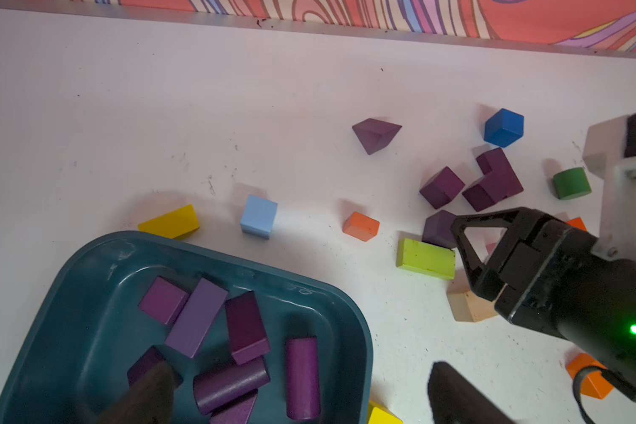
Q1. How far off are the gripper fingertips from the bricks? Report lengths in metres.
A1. 0.158

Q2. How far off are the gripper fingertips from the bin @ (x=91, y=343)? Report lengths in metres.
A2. 0.240

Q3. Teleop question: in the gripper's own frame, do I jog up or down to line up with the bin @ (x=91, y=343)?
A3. down

